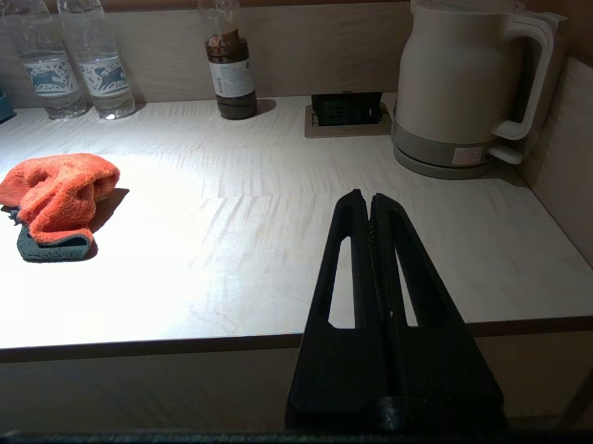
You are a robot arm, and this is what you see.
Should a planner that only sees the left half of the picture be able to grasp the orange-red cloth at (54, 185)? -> yes
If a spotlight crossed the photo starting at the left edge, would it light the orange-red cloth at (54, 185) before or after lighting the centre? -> before
